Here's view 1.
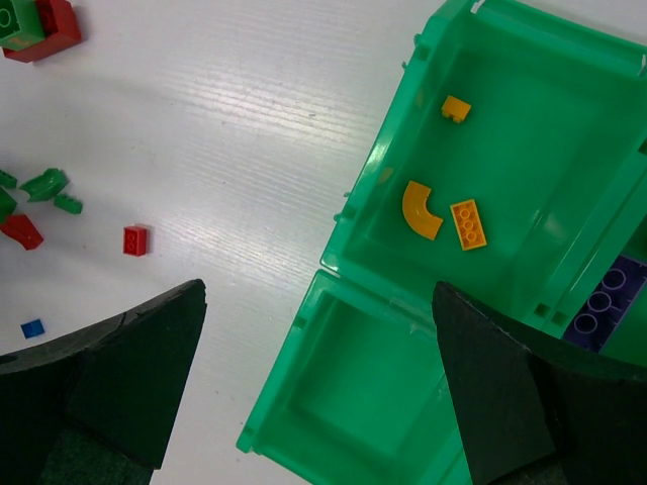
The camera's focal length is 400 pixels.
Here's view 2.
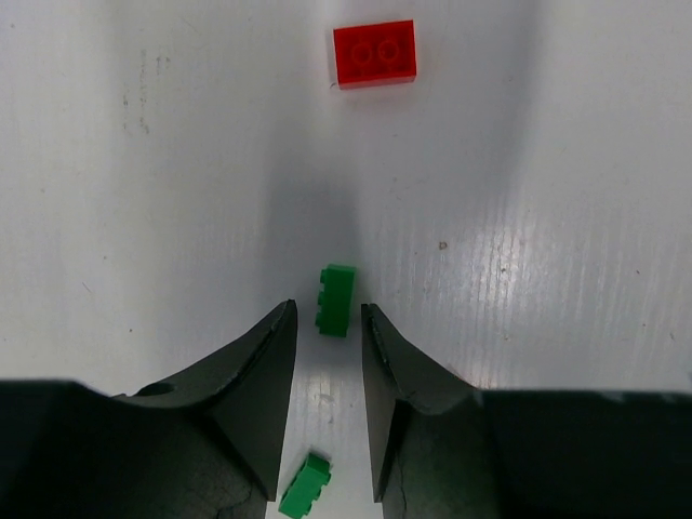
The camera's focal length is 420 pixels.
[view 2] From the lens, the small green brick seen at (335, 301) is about 14.7 centimetres away.
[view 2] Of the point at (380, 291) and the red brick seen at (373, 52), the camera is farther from the point at (380, 291).
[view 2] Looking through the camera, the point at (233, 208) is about 14.7 centimetres away.
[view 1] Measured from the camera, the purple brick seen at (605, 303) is 24.2 centimetres away.
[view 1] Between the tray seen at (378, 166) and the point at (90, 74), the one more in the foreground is the tray seen at (378, 166).
